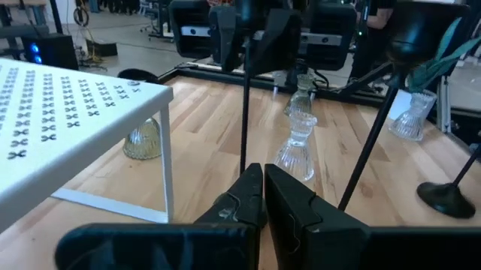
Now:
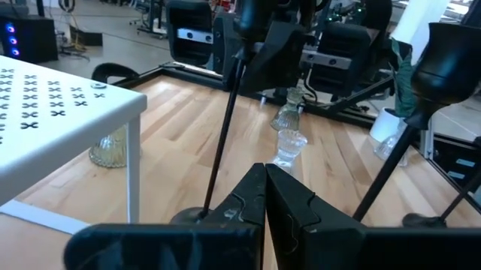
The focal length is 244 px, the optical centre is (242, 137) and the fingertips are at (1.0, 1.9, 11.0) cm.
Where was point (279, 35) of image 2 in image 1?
[277, 21]
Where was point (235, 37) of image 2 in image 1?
[232, 27]
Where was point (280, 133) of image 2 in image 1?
[291, 116]
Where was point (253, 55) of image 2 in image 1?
[256, 42]
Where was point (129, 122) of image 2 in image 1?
[160, 111]
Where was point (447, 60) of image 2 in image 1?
[412, 28]
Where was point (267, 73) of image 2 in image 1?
[270, 57]
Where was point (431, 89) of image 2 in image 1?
[402, 55]
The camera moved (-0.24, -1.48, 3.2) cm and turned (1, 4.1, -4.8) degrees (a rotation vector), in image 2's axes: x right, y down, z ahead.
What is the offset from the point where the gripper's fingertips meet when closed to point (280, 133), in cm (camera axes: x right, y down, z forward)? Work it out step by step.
In image 1: (291, 116)
Lens distortion: small
Corrected for the turn = (291, 116) rotated by (-1, -4.1, 4.8) degrees = (274, 124)
Shift in y = 124 − 133 = -9 px, too small to triangulate
Depth by eye ≈ 32.6 cm
Right of the camera = (x − centre x) × depth ÷ focal length = (280 − 242) × 32.6 ÷ 244 = 5.1 cm
Down from the camera = (y − centre y) × depth ÷ focal length = (133 − 137) × 32.6 ÷ 244 = -0.5 cm
From the fingertips = (right, down, depth) − fingertips = (5.1, -0.5, 32.6) − (1.0, 1.9, 11.0) = (4.1, -2.4, 21.6) cm
Between the fingers? no
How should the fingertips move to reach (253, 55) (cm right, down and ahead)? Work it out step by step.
In image 1: (256, 42)
Lens distortion: small
Corrected for the turn = (256, 42) rotated by (-1, -4.1, 4.8) degrees = (246, 48)
Shift in x = 246 − 253 = -7 px, too small to triangulate
Depth by eye ≈ 19.3 cm
Right of the camera = (x − centre x) × depth ÷ focal length = (253 − 242) × 19.3 ÷ 244 = 0.9 cm
Down from the camera = (y − centre y) × depth ÷ focal length = (55 − 137) × 19.3 ÷ 244 = -6.5 cm
From the fingertips = (right, down, depth) − fingertips = (0.9, -6.5, 19.3) − (1.0, 1.9, 11.0) = (-0.1, -8.4, 8.3) cm
Between the fingers? no
